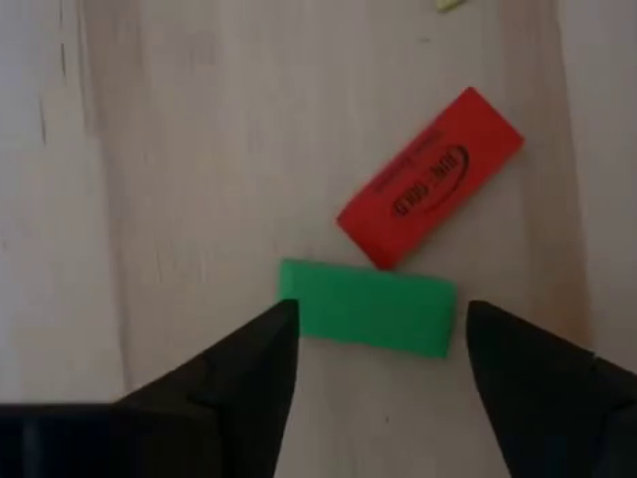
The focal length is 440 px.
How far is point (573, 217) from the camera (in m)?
0.116
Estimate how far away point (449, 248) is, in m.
0.122
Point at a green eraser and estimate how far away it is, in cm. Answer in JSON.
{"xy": [370, 307], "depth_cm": 11.9}
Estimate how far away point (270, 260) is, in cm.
13.3
